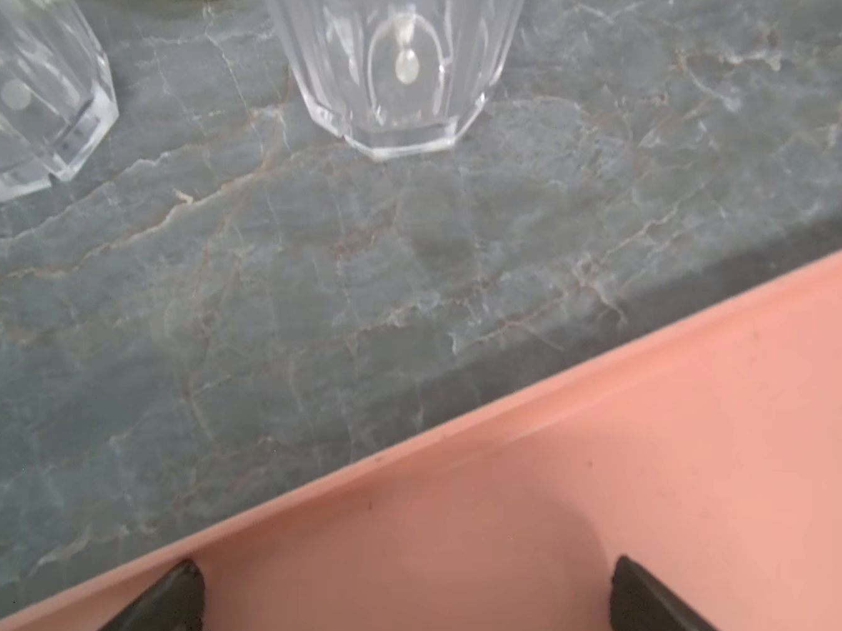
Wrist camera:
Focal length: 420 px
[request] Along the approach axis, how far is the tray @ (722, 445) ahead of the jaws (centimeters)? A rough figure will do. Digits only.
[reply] 2
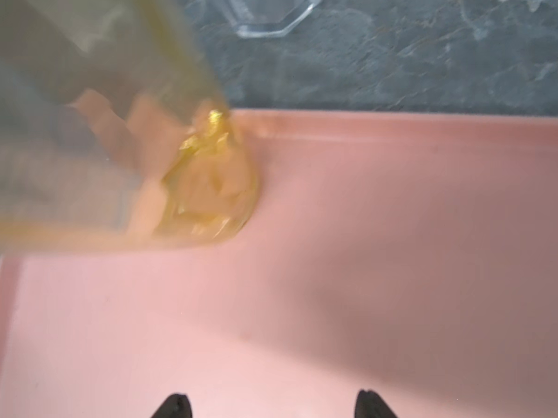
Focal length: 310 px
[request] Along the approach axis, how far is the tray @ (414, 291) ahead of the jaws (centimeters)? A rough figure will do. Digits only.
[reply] 5
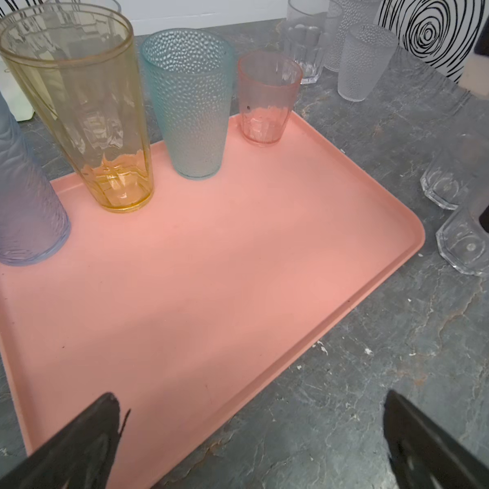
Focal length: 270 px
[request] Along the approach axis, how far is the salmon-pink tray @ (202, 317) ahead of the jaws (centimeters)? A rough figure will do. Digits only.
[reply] 12
